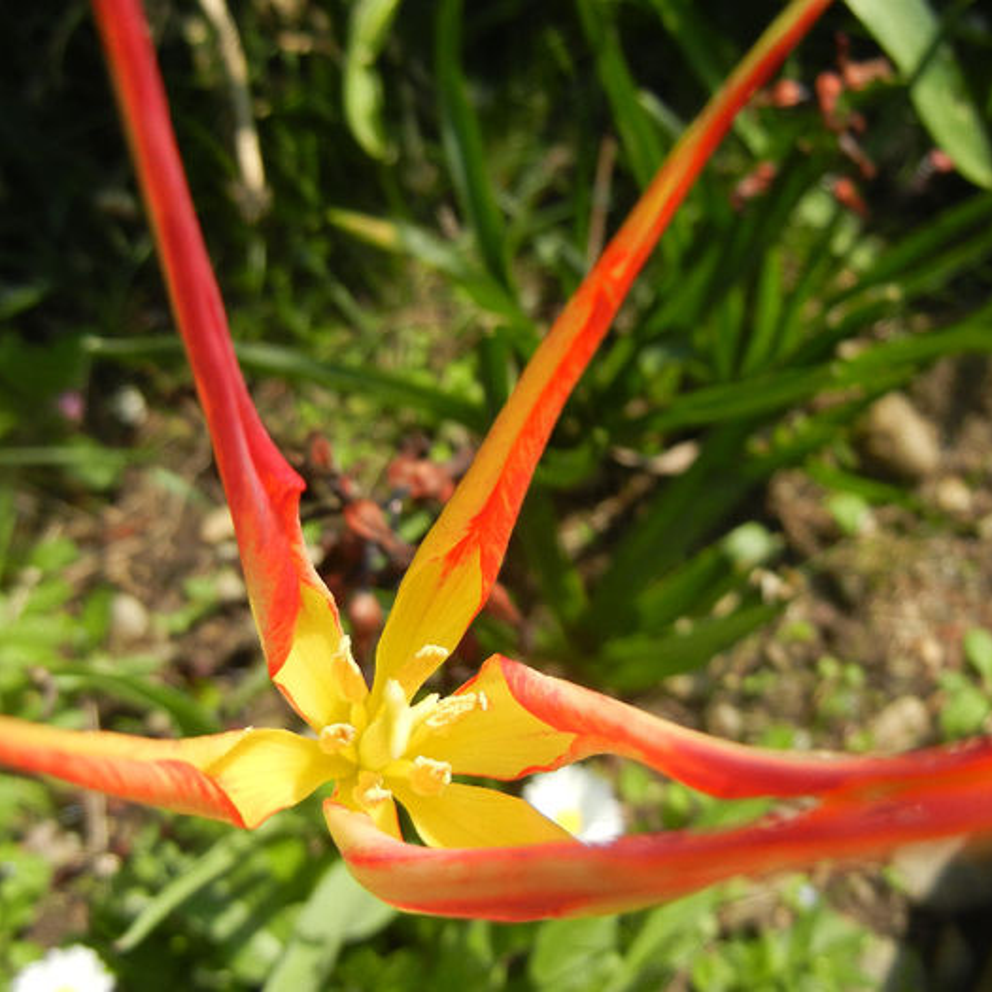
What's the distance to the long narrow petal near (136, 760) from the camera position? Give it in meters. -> About 0.195 meters.
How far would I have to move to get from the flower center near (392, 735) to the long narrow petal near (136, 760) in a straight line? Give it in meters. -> About 0.051 meters.
